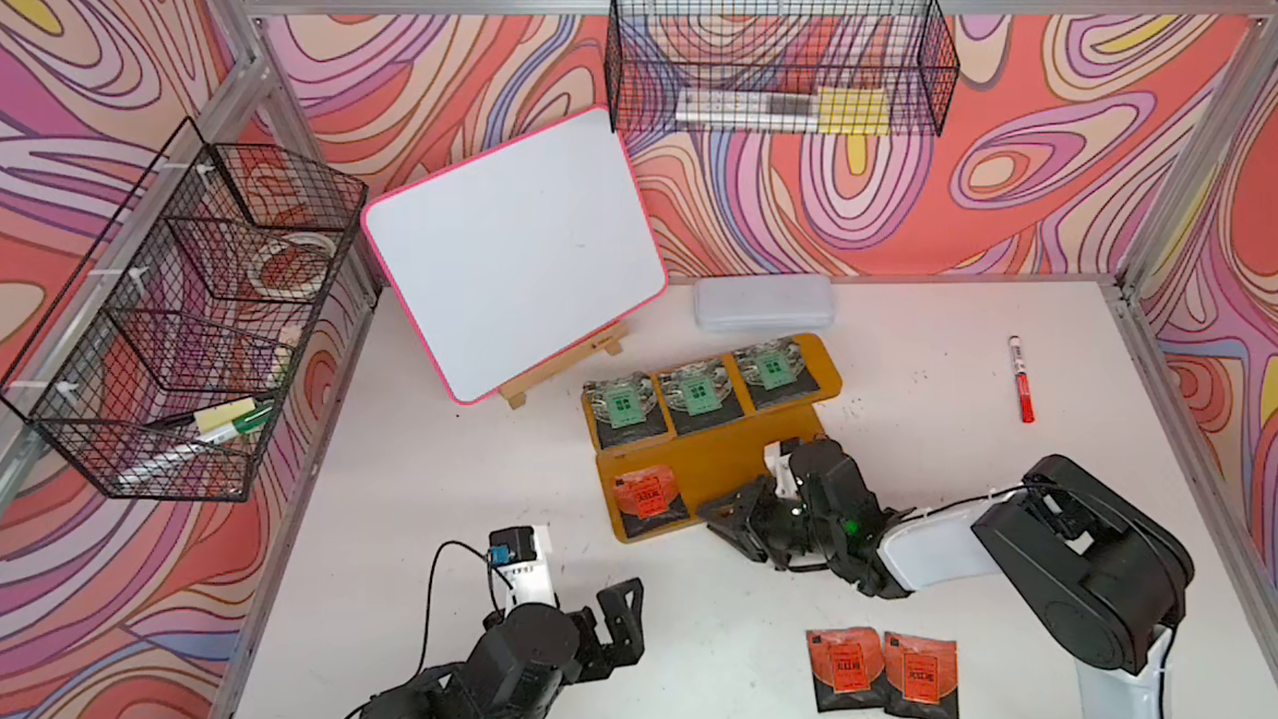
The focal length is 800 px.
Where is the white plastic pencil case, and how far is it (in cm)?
(725, 303), 119.5 cm
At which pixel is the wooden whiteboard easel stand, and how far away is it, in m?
(514, 393), 1.048 m
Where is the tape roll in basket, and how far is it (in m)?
(281, 267), 0.890 m
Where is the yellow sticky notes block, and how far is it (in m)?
(840, 110), 0.835 m
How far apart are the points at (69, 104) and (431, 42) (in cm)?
38.8
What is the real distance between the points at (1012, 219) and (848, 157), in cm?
27.4
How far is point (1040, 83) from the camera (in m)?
1.024
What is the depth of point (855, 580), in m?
0.764
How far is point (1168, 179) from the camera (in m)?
1.135
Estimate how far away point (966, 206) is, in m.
1.163
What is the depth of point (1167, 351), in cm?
119.2
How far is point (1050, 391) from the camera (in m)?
1.095
